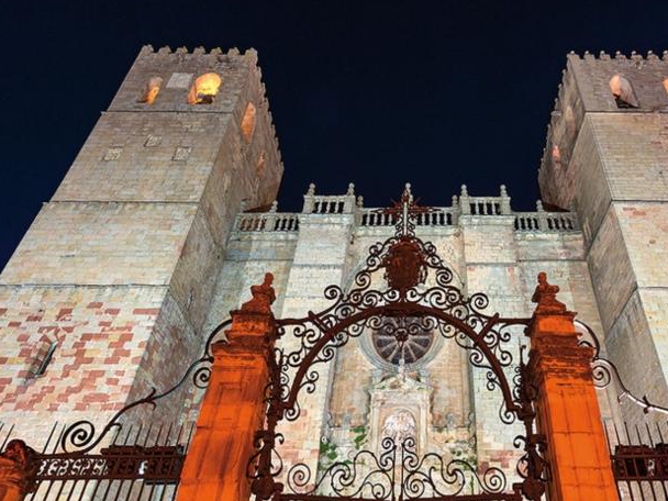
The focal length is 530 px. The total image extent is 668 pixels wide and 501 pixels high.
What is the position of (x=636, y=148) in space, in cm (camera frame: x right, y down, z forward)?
(841, -284, 1382)

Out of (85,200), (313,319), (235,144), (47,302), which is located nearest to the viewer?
(313,319)

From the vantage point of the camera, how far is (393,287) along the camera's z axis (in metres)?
6.15

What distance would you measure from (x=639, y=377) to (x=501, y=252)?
4900mm

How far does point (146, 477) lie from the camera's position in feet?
18.0

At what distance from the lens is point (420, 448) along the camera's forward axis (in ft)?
37.2

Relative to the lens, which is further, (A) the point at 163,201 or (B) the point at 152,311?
(A) the point at 163,201

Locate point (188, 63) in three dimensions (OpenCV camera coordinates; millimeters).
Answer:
(-4769, -6244, 18568)

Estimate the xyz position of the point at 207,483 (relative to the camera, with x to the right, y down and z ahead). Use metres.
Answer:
(-1.10, 2.05, 4.81)

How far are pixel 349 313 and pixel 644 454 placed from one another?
3.65 meters

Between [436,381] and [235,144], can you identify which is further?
[235,144]

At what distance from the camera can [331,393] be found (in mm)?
12915

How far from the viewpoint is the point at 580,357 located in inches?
195

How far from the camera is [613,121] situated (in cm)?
1472

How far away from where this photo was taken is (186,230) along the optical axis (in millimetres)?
13410

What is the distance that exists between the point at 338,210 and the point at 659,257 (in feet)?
30.6

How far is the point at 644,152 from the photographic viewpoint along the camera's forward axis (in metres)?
13.7

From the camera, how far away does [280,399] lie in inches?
225

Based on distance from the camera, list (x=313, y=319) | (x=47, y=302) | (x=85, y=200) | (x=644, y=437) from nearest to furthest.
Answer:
1. (x=313, y=319)
2. (x=644, y=437)
3. (x=47, y=302)
4. (x=85, y=200)

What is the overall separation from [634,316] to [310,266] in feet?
26.4

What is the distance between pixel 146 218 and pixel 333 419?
672cm

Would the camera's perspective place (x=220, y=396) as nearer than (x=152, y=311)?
Yes

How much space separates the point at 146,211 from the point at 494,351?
9.22 meters
